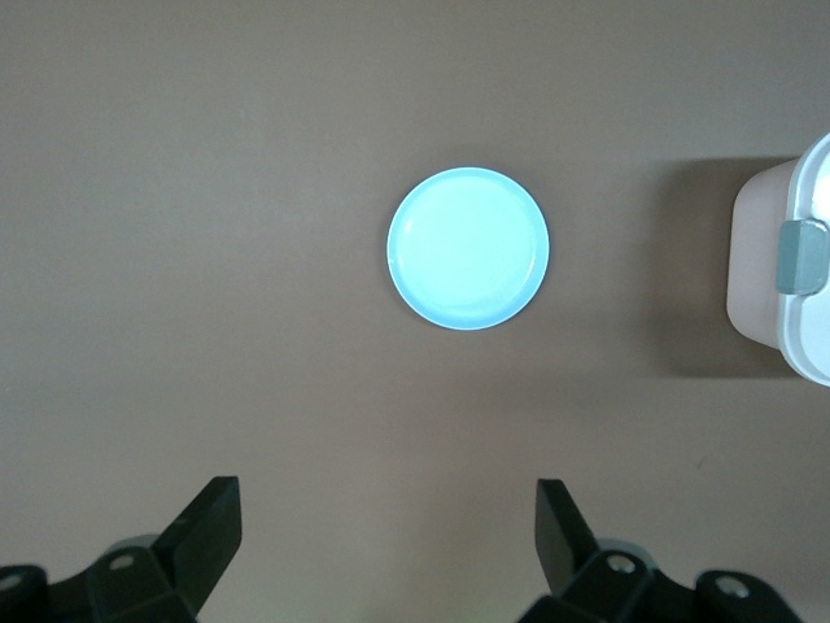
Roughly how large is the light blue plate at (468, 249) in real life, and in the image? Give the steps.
Physical size ≈ 18.6 cm
Opposite edges: (468, 168), (468, 329)
Size in pixels = 329 - 168 = 161 px
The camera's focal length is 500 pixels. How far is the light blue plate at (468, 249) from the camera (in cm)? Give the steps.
Distance from the camera = focal length · physical size / size in pixels = 500 · 18.6 / 161 = 57.8 cm
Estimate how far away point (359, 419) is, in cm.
62.9
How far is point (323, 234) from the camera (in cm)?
60.1
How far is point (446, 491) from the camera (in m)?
0.638
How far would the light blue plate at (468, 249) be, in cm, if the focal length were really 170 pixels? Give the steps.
Distance from the camera = focal length · physical size / size in pixels = 170 · 18.6 / 161 = 19.6 cm
